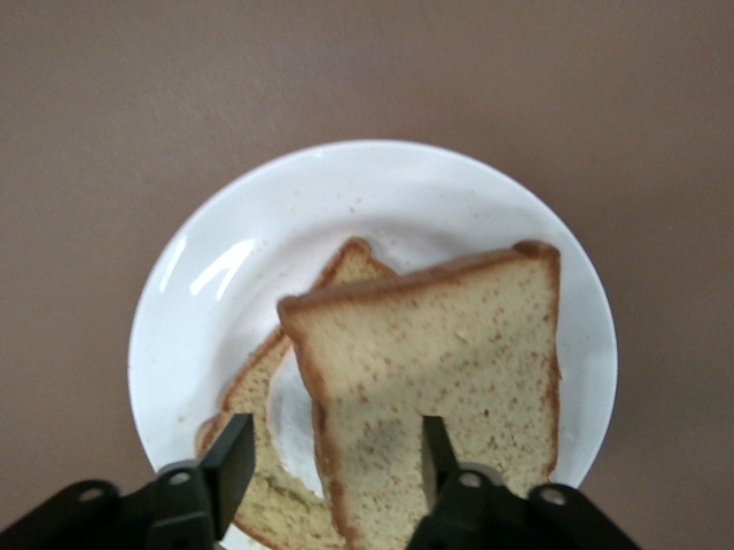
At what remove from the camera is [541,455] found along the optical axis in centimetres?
19.7

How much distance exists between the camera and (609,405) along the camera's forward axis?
0.204 metres

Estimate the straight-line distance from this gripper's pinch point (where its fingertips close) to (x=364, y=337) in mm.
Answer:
38

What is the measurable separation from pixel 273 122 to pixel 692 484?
0.303 meters

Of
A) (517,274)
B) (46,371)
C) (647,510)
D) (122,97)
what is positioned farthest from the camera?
(647,510)

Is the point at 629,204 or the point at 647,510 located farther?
the point at 647,510

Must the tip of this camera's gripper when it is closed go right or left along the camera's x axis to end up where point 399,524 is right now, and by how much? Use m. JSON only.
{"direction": "right", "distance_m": 0.023}

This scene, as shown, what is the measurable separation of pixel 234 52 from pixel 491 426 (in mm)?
204

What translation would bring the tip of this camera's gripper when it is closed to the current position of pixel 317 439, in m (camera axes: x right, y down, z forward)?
(-0.010, 0.005, 0.013)

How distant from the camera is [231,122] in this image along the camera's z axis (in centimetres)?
21.0

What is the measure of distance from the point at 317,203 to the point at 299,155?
0.022 m

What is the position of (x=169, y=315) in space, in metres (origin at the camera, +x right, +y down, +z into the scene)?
(-0.090, 0.017, 0.199)

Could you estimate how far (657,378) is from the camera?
9.40 inches

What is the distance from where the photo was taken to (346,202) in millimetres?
198

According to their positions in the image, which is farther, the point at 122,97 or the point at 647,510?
the point at 647,510

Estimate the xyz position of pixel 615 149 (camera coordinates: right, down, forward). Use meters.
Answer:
(0.120, -0.062, 0.215)

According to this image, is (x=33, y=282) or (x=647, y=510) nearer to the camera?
(x=33, y=282)

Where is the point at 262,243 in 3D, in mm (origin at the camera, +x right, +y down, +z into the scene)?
(-49, -15, 201)

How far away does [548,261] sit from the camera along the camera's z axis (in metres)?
0.182

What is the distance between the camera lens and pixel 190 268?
19.6 cm

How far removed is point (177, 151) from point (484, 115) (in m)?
0.148

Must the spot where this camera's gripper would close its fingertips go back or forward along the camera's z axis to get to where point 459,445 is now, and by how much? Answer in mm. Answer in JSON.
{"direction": "forward", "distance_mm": 21}

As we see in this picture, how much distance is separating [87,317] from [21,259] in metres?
0.043

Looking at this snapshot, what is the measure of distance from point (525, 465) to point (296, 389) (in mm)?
111

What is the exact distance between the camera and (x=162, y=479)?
0.113m

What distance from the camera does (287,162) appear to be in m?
0.186

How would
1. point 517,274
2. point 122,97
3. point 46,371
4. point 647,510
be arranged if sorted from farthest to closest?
point 647,510, point 46,371, point 122,97, point 517,274
